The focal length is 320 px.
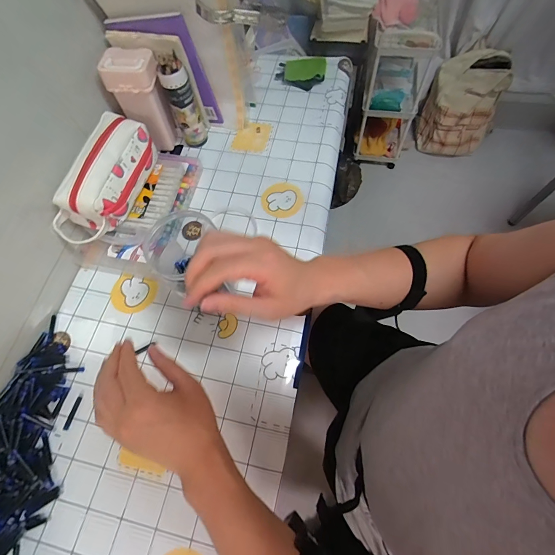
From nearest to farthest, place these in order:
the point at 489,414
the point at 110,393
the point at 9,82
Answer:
the point at 489,414, the point at 110,393, the point at 9,82

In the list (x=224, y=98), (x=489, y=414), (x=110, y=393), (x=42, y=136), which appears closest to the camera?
(x=489, y=414)

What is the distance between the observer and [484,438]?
25.6 cm

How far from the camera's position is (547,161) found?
1573 millimetres

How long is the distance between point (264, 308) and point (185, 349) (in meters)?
0.243

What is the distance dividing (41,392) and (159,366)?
0.857ft

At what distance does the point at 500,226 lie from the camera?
158.2 cm

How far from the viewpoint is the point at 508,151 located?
1.634 m

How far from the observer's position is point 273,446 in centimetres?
44.7

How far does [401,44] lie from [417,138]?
0.580m

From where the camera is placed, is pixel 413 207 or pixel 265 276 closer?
pixel 265 276

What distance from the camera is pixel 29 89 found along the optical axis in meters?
0.458

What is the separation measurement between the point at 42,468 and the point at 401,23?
5.267 ft

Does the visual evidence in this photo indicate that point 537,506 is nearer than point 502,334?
Yes

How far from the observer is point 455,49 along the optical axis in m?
1.444

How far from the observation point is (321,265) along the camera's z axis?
1.203ft

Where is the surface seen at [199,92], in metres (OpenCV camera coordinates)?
(-0.152, -0.360, 0.629)

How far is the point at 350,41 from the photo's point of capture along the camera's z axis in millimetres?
1155

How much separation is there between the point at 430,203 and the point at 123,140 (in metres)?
1.515

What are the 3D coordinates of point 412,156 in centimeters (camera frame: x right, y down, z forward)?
(68.4, -61.4, 163.4)

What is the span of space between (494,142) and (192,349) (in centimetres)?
186.3

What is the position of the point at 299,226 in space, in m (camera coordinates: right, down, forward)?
(0.041, -0.094, 0.597)

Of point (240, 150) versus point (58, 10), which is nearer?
point (58, 10)
